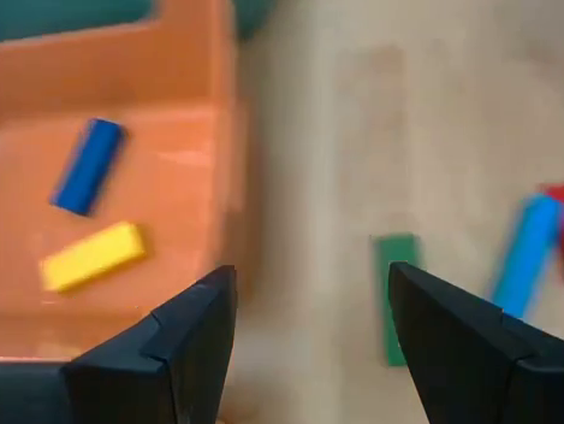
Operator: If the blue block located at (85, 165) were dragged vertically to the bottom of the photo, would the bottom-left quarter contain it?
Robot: yes
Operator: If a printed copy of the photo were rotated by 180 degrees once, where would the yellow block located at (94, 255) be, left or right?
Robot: right
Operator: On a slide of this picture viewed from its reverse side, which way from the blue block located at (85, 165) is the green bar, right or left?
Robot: left
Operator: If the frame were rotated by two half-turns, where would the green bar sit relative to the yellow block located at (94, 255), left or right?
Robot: right
